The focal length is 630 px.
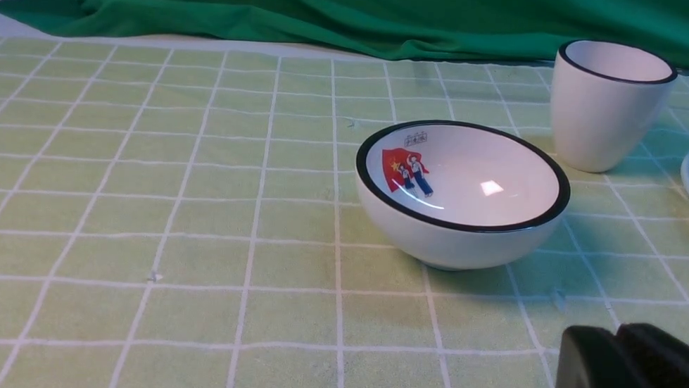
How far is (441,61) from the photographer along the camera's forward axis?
0.60 meters

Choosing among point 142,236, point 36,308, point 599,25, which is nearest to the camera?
point 36,308

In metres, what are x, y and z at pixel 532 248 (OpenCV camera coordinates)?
(0.094, 0.027, 0.316)

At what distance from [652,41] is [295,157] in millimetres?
389

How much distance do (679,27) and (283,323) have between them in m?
0.51

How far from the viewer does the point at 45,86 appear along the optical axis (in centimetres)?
50.9

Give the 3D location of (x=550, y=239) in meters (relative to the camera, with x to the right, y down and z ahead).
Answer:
(0.126, 0.028, 0.384)

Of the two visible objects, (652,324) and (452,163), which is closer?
(652,324)

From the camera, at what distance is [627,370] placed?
3.77 inches

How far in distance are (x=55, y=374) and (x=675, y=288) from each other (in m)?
0.32

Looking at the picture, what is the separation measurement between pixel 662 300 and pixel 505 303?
0.09m

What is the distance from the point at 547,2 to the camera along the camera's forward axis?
59.6cm

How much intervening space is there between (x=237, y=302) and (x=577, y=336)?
0.781 feet

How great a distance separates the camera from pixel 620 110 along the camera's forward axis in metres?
0.41

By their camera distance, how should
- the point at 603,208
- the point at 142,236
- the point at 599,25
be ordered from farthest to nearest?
the point at 599,25, the point at 603,208, the point at 142,236

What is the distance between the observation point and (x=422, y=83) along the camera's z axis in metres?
0.56

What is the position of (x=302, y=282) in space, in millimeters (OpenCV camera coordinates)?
(-23, 47, 339)

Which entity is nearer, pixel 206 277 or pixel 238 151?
pixel 206 277

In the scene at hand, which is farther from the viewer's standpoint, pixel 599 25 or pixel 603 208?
pixel 599 25

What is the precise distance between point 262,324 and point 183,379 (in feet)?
0.15

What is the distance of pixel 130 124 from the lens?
18.47 inches

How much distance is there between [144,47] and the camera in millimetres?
590

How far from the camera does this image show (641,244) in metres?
0.39
